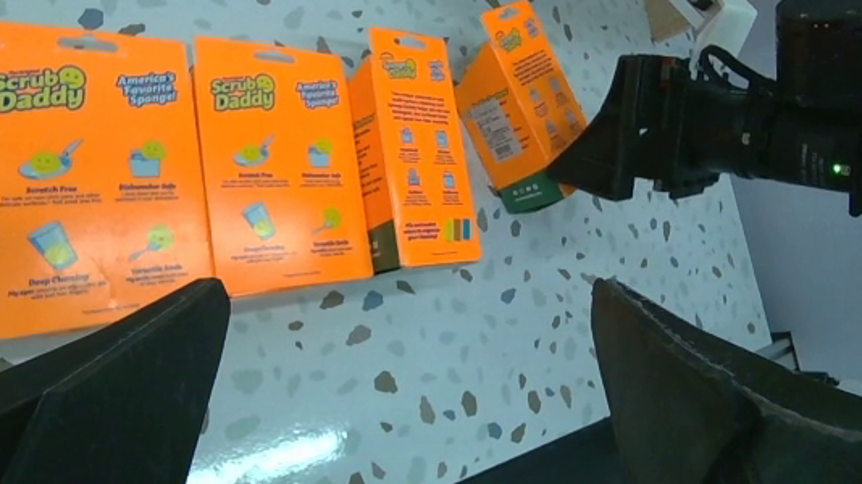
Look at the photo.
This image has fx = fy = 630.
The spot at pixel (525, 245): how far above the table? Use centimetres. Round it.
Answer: 0 cm
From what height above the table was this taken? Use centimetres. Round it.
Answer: 38 cm
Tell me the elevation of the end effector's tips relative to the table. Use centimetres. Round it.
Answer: 26 cm
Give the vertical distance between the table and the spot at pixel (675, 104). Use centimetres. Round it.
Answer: 17 cm
